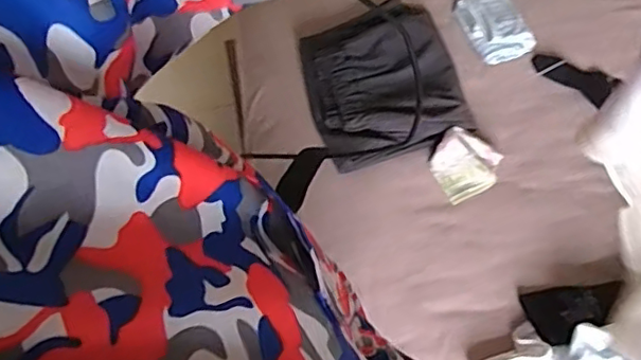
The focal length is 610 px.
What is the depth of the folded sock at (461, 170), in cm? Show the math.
Endpoints: (488, 143), (448, 200)
True span ≈ 10.4 cm
Span in pixels = √((488 − 448)² + (200 − 143)²) = 70 px
Depth = focal length × true span / span in pixels = 610 × 10.4 / 70 = 90.6 cm
